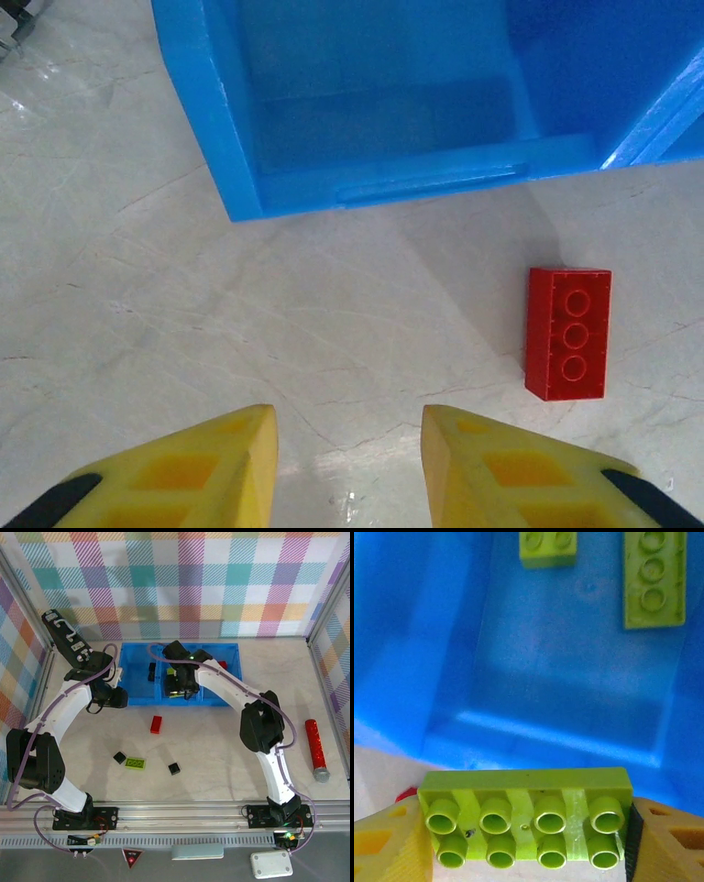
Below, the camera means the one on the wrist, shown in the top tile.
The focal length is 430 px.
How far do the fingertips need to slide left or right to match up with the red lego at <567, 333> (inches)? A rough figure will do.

4in to the right

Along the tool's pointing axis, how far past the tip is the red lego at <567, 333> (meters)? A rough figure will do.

0.11m

